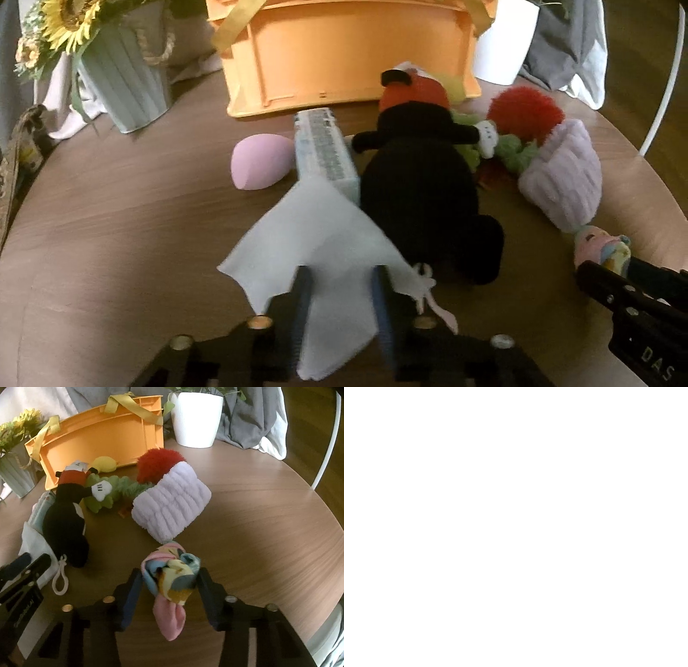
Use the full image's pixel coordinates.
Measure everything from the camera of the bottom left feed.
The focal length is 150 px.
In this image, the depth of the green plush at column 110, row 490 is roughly 0.160m.
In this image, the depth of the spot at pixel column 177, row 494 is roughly 0.140m.
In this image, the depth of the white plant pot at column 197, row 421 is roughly 0.277m.
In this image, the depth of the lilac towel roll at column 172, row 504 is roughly 0.138m.
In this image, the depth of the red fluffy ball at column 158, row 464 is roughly 0.169m.
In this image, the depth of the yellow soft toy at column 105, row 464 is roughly 0.176m.
